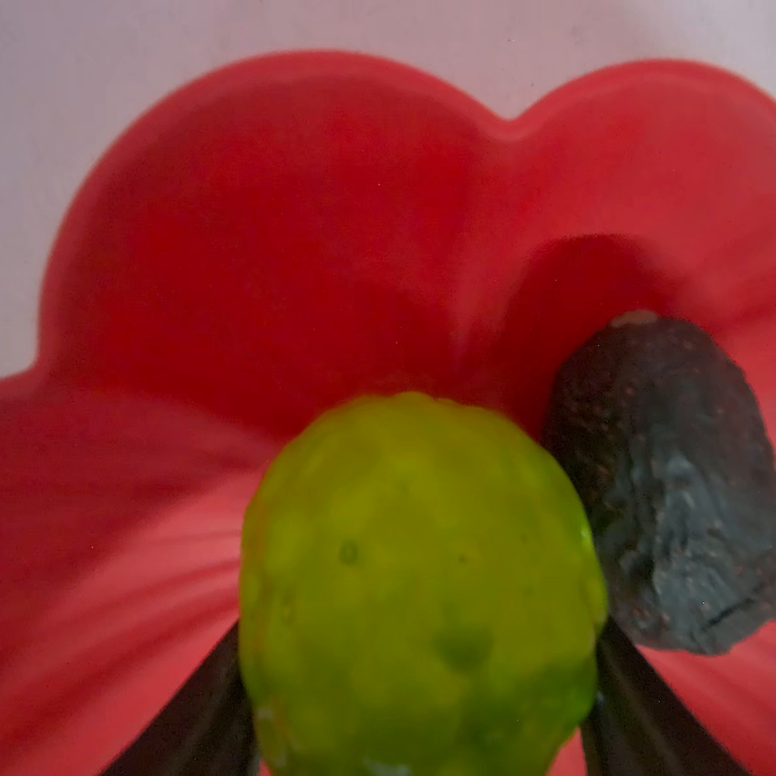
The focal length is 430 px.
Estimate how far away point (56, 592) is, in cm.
9.7
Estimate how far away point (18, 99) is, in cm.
10.4
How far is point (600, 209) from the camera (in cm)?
9.7
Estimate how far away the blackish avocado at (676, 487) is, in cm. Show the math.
Physical size ~ 7.6 cm
Opposite edges: (611, 324), (738, 642)
Apparent size = sqrt((738 - 611)**2 + (642 - 324)**2) = 342 px
Distance from the camera = focal length * physical size / apparent size = 430 * 7.6 / 342 = 9.6 cm
